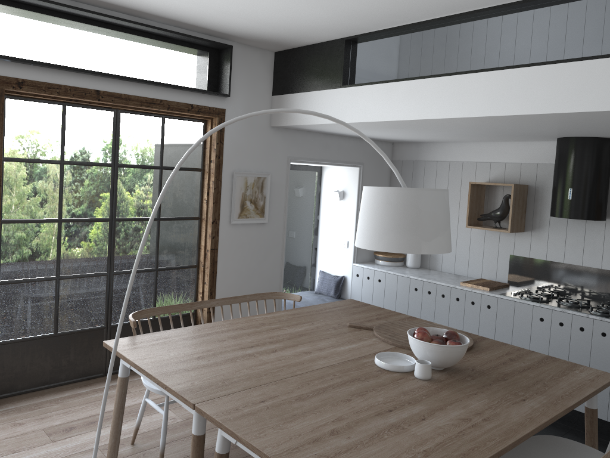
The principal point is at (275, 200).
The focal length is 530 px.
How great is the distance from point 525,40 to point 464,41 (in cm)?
42

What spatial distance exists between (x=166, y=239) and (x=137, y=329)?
30.9 inches

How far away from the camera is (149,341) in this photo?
2.91m

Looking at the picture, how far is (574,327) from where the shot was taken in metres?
4.18

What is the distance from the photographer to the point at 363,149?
5882 millimetres

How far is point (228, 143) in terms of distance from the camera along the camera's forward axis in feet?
15.4

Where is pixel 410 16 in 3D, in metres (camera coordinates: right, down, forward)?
(0.94, -1.27, 3.65)

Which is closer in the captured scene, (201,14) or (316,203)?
(201,14)

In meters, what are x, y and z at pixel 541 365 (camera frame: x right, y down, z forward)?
(1.46, 0.90, 2.87)

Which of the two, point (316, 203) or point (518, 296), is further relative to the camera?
point (316, 203)

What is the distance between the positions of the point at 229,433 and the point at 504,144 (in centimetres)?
430

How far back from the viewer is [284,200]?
5.18m

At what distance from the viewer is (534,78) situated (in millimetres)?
3134

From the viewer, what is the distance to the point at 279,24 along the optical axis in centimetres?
402

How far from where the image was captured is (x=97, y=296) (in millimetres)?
4161

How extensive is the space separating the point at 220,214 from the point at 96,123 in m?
1.31

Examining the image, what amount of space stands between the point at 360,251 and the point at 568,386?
3.45 meters

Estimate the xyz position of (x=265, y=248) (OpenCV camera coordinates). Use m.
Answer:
(-0.09, 0.46, 5.06)

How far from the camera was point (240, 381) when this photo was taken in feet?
7.94

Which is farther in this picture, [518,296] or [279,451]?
[518,296]

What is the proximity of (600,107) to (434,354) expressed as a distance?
5.33 ft

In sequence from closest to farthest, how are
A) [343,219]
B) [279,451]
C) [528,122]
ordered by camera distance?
[279,451] < [528,122] < [343,219]

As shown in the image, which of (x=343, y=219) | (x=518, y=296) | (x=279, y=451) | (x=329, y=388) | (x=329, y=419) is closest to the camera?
(x=279, y=451)
